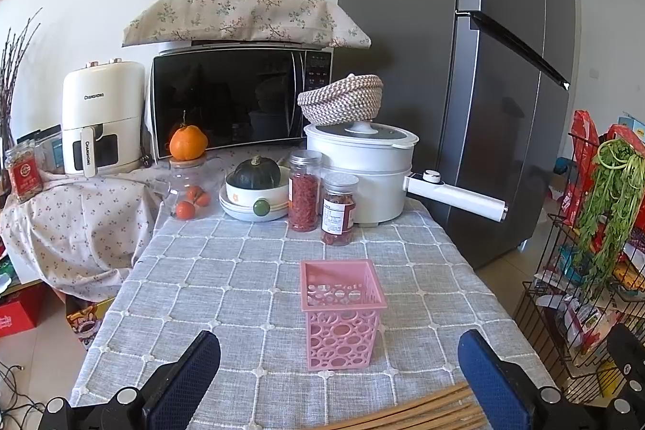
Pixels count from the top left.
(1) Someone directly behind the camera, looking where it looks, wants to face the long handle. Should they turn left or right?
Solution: right
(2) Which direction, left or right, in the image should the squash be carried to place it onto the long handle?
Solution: right
